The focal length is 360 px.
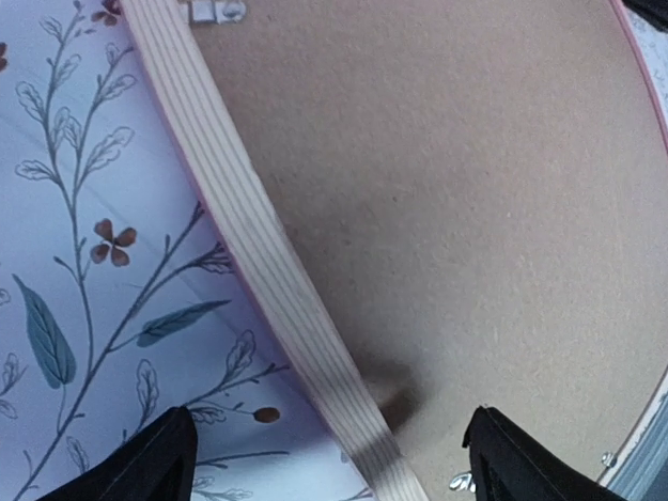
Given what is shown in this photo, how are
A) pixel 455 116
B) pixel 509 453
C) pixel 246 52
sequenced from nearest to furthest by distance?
1. pixel 509 453
2. pixel 246 52
3. pixel 455 116

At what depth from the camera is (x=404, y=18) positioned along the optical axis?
0.370ft

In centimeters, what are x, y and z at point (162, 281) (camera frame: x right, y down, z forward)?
(-4.8, 0.9, 9.4)

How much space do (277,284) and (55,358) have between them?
0.071 m

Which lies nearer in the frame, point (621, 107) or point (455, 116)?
point (455, 116)

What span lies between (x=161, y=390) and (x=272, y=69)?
99mm

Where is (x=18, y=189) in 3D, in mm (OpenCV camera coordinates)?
(-92, -17, 77)

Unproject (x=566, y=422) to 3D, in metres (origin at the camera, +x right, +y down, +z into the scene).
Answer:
(0.119, 0.088, 0.146)

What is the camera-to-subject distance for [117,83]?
0.087m

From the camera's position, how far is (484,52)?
0.125 meters

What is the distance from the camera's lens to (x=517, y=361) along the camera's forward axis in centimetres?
12.9

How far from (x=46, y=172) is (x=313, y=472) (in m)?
0.128

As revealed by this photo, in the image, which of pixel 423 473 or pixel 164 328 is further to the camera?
pixel 423 473

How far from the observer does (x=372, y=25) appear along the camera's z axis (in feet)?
0.354

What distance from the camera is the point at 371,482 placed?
99mm

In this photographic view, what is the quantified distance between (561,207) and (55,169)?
0.190 m

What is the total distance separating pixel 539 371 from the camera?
0.134m

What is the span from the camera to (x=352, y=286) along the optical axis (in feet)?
0.356

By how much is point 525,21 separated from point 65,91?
194 millimetres

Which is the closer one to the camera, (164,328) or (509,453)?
(509,453)

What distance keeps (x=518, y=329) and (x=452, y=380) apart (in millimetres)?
35

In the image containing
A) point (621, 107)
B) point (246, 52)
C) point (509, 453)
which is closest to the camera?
point (509, 453)

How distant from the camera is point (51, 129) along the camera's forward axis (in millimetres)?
81
